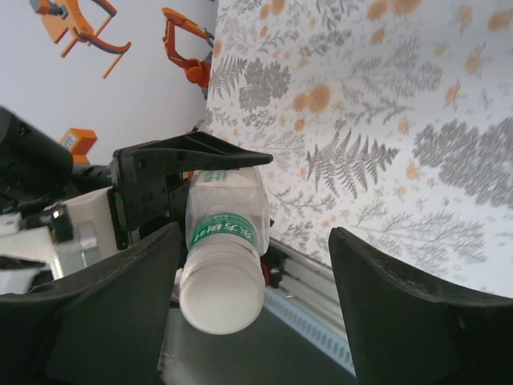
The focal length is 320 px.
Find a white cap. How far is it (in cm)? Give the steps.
Position in the image: (221, 296)
Endpoints: (179, 294), (263, 294)
Size in pixels = 263 − 179 = 84 px
Real size ≈ 3.8 cm
Distance = focal length × real size ÷ size in pixels = 320 × 3.8 ÷ 84 = 14.5 cm
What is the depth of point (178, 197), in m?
0.284
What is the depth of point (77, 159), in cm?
69.1
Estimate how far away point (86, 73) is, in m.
0.670
